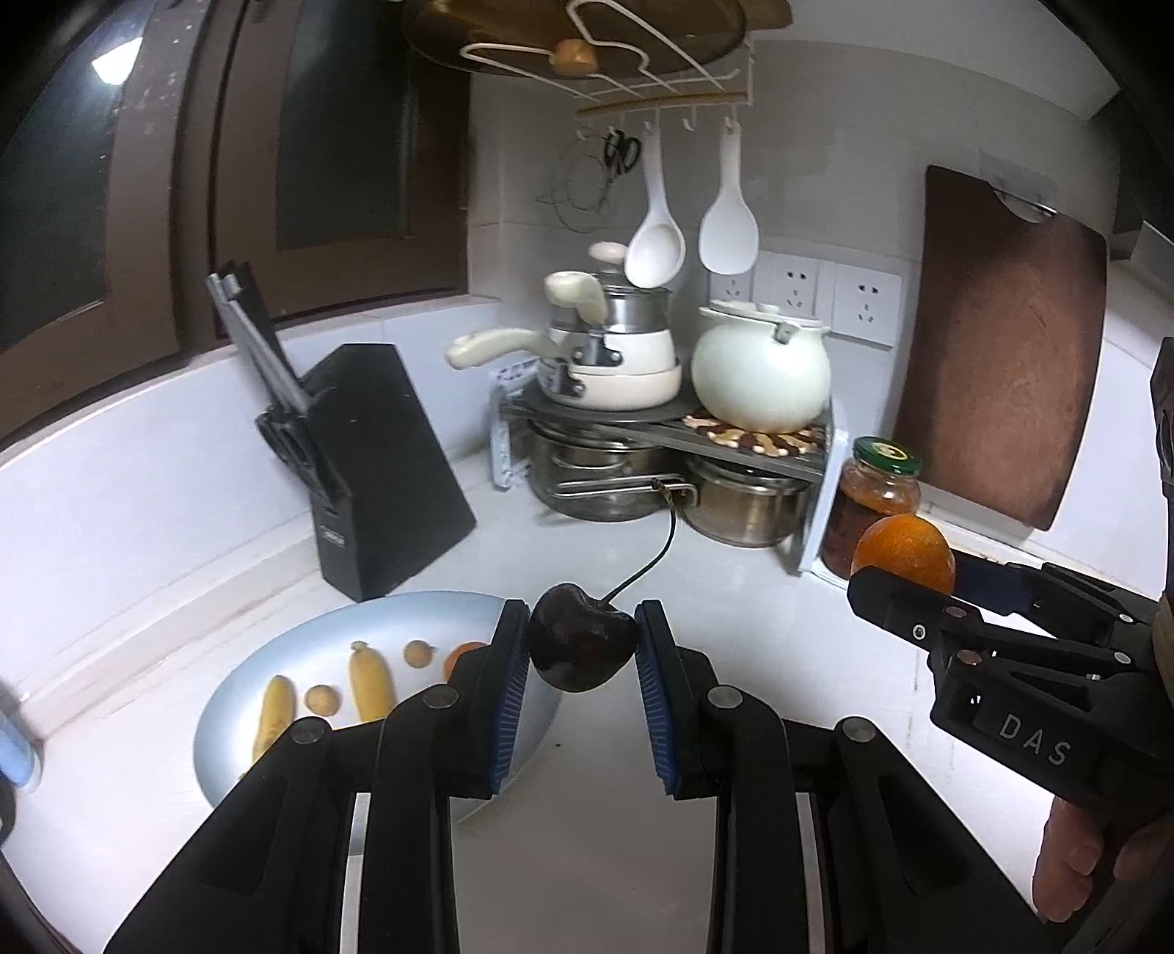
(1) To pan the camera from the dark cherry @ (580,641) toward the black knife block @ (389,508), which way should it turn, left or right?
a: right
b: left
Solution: b
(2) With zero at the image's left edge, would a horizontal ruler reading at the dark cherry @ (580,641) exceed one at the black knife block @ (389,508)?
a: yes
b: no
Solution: a
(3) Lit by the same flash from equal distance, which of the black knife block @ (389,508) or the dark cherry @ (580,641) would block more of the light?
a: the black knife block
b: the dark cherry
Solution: a
